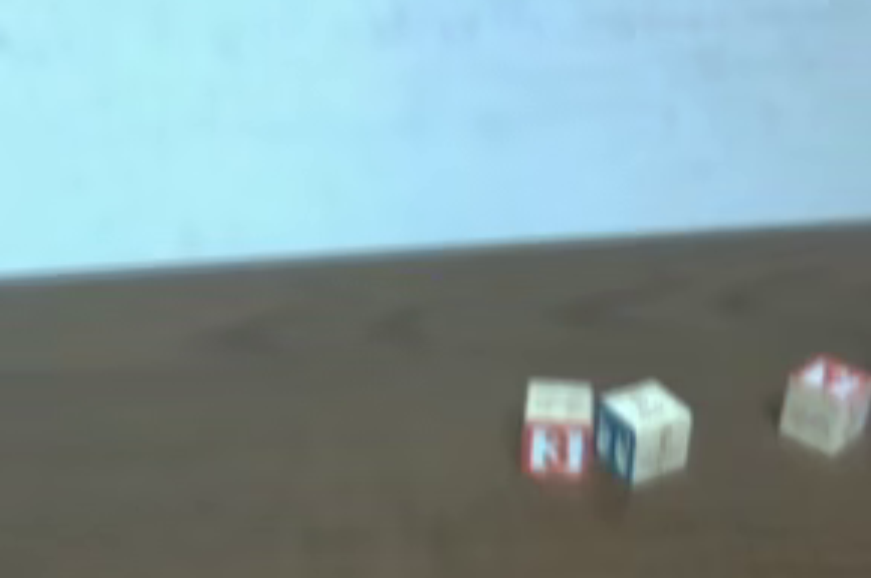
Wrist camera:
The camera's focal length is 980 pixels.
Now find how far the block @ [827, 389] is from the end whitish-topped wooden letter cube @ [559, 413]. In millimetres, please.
122
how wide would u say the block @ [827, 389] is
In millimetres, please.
38
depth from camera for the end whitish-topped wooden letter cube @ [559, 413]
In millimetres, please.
430
